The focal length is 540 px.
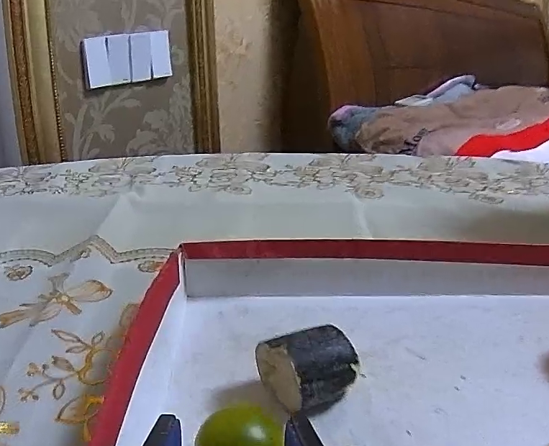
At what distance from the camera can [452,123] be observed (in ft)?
3.86

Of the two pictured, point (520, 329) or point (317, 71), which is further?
point (317, 71)

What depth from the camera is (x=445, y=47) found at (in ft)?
5.18

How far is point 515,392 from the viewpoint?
0.24 metres

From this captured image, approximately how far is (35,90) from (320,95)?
2.070 feet

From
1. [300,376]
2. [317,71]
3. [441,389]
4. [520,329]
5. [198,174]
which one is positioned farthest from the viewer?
[317,71]

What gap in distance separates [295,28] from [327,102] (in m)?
0.23

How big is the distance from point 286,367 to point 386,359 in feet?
0.23

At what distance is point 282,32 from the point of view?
1.24m

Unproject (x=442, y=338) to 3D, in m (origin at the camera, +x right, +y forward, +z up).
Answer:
(0.093, 0.281, -0.061)

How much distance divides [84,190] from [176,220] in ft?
0.47

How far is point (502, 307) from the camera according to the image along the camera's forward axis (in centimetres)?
30.8

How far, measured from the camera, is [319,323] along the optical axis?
0.29 metres

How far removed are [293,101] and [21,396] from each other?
43.68 inches

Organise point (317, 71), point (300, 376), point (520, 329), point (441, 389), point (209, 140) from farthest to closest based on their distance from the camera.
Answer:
point (317, 71)
point (209, 140)
point (520, 329)
point (441, 389)
point (300, 376)

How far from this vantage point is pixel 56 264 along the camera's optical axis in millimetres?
368

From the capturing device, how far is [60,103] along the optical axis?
85.2 cm

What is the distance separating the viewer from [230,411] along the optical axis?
186 mm

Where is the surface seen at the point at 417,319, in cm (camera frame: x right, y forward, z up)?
(8.2, 29.8, -5.3)

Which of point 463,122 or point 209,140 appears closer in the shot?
point 209,140

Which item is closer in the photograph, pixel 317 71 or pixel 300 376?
pixel 300 376

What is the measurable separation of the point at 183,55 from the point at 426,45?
0.82m

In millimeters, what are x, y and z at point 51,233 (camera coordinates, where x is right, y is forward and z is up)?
(-182, 418, -5)
